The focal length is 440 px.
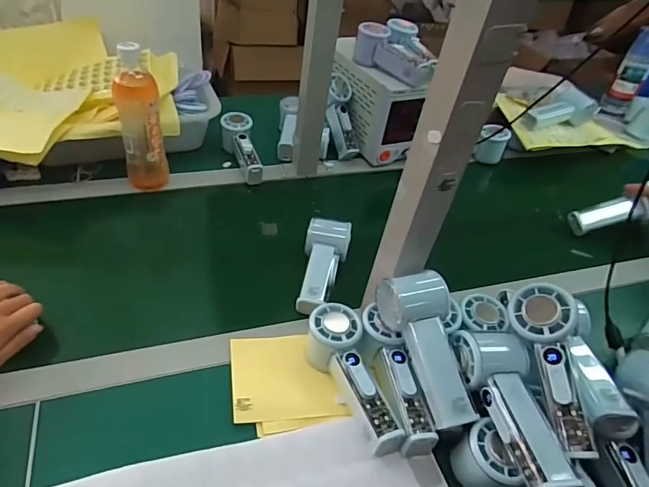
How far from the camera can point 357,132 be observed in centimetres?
83.1

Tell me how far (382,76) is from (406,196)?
1.405 feet

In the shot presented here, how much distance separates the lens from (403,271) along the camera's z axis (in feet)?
1.584

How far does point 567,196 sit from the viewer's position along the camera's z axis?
0.982 meters

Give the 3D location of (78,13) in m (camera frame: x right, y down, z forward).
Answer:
(-0.455, -0.426, 0.772)

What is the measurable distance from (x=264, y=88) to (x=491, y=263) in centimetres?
172.2

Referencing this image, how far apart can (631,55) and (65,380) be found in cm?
133.1

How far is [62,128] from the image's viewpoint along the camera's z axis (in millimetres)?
618

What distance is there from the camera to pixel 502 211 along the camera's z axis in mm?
883

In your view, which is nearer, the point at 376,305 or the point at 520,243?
the point at 376,305

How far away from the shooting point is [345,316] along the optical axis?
0.487m

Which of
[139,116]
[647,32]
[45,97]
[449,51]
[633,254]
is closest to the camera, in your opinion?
[449,51]

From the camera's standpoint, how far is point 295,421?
0.448m

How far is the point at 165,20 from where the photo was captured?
0.838m

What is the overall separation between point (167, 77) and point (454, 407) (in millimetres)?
721

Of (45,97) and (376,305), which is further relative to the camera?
(45,97)

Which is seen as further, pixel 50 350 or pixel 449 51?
pixel 50 350

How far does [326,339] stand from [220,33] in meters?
2.174

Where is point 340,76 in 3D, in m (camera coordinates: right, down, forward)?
(0.028, -0.312, 0.824)

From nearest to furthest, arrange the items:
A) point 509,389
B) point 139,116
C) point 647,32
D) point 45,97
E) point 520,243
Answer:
point 509,389
point 139,116
point 45,97
point 520,243
point 647,32

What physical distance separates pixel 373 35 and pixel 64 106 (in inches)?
20.96

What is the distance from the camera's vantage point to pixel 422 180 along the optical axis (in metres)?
0.409

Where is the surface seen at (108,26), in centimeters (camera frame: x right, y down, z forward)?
(-41.6, -41.7, 80.8)
